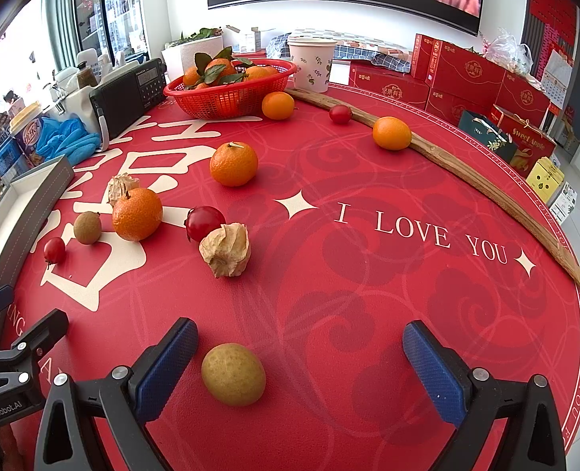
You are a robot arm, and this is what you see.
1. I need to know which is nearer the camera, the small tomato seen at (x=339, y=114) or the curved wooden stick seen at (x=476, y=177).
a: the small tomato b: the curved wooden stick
b
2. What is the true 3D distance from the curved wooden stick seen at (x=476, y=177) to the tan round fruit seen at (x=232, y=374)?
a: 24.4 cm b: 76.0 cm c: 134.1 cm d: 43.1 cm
a
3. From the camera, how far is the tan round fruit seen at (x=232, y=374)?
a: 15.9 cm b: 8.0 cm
b
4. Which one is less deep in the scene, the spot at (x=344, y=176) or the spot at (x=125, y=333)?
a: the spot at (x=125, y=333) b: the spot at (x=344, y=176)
a
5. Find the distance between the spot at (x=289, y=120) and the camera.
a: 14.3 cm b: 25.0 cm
b
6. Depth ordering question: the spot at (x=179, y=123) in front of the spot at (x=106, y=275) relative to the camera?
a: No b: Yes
a
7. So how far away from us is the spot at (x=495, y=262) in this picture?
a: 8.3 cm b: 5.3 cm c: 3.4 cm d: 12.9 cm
d
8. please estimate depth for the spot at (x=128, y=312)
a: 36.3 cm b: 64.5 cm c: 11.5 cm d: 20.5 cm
c
